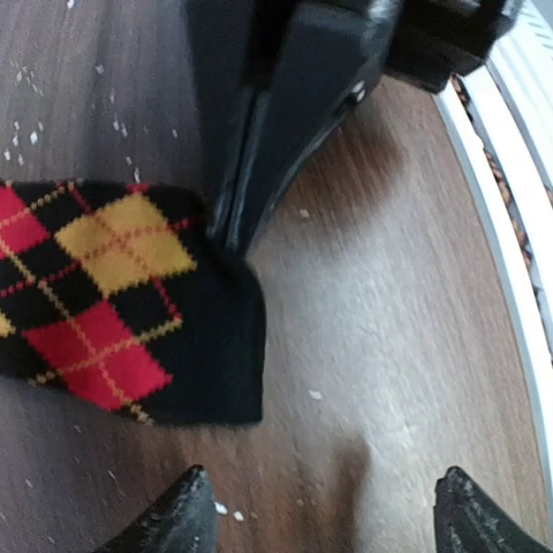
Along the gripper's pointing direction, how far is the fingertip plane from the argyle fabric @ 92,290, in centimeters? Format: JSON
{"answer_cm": 4.3}
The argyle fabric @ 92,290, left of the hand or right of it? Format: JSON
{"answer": "left"}
